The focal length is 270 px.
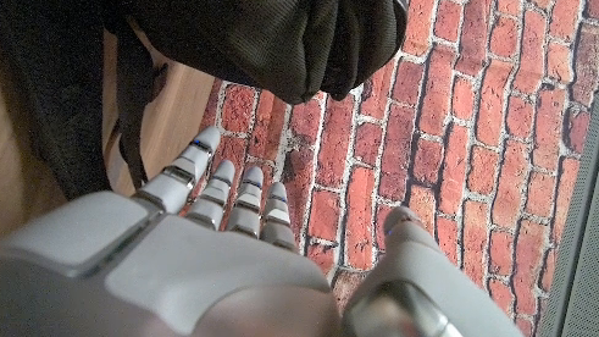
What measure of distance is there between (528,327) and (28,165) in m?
0.865

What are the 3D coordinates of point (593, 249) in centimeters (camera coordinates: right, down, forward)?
(121.6, 31.2, 122.7)

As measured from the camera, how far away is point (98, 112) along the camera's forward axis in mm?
170

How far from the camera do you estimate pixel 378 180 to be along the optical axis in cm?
57.2

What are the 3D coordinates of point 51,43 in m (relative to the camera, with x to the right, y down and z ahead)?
(-0.123, -0.057, 0.125)

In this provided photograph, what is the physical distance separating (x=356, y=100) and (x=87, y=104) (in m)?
0.496

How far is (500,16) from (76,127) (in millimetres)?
820

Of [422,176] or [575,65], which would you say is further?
[575,65]

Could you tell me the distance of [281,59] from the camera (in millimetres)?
147

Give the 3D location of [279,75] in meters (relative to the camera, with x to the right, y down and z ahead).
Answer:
(-0.012, -0.051, 0.159)

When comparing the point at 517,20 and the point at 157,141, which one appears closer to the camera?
the point at 157,141

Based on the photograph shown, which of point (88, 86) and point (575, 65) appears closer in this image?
point (88, 86)

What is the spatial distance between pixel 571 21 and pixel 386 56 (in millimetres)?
768

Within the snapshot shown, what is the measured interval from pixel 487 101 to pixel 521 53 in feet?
0.443

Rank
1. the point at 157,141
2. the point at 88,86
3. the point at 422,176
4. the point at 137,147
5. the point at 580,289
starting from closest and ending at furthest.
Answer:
the point at 88,86 < the point at 137,147 < the point at 157,141 < the point at 422,176 < the point at 580,289

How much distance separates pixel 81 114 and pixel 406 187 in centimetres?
56.1

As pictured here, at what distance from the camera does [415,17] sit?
60.9cm

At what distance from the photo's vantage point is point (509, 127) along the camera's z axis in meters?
0.640

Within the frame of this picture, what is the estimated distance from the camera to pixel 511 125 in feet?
2.104

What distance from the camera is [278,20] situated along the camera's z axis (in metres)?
0.125

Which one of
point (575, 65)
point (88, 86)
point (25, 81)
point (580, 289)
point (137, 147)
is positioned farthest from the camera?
point (580, 289)

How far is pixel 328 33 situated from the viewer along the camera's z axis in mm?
152

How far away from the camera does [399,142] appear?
59.0 centimetres
